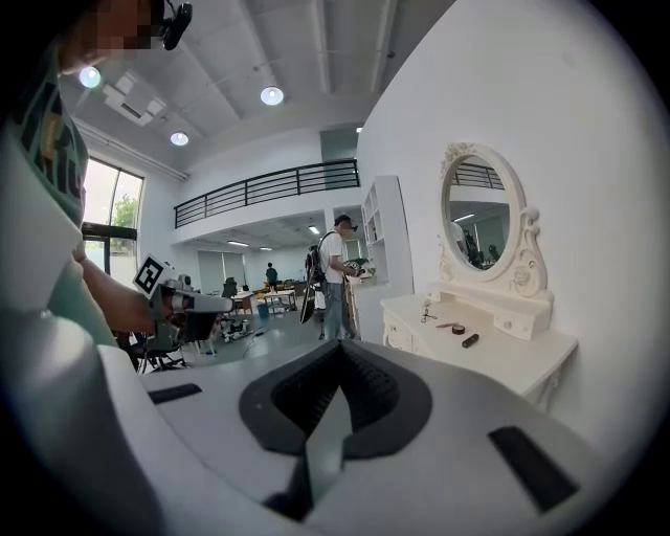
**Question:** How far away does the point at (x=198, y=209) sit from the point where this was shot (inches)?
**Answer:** about 147.4 inches

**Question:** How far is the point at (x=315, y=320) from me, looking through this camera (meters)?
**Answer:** about 3.003 meters

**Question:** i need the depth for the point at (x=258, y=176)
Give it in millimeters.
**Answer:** about 3728 millimeters

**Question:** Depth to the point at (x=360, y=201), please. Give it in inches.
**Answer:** about 140.7 inches

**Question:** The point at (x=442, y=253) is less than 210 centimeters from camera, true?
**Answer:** yes

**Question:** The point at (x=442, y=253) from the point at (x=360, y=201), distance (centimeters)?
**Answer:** about 300.5 centimeters

